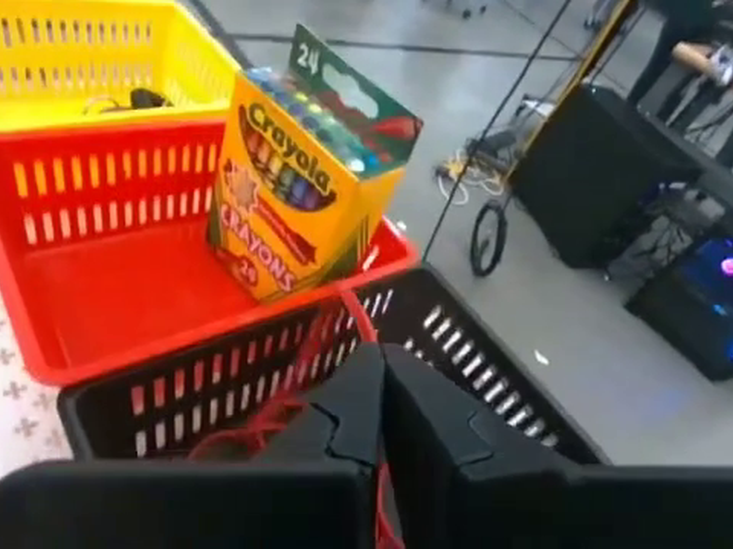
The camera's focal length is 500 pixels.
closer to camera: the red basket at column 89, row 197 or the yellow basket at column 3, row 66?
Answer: The red basket
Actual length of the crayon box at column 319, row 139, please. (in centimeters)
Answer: 10.9 cm
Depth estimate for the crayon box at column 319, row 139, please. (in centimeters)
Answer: 17.9 cm
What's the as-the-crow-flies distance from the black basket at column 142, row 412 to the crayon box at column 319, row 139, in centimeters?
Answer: 11.1 cm
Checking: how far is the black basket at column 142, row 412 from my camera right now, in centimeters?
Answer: 16.0 cm
